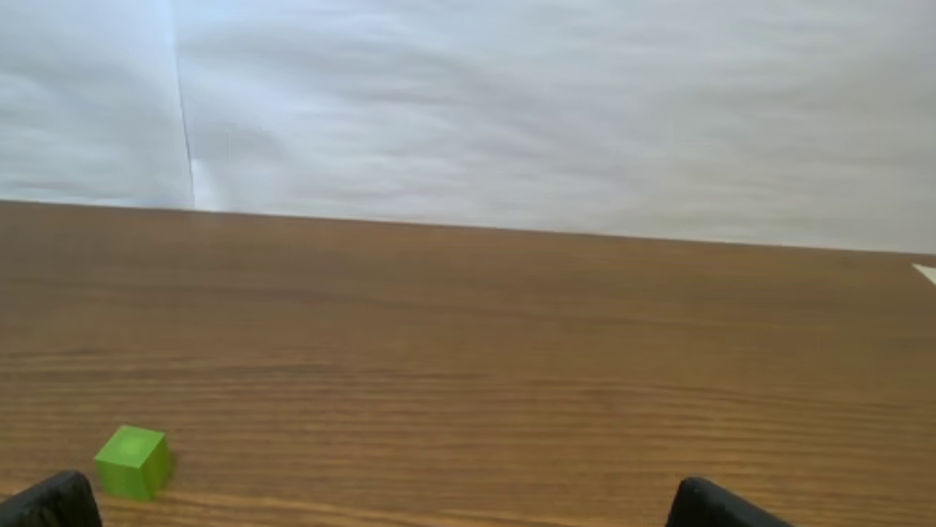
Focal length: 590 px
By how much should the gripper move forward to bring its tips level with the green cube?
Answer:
Roughly 13.6 cm
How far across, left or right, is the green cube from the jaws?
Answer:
Left by 13.7 cm
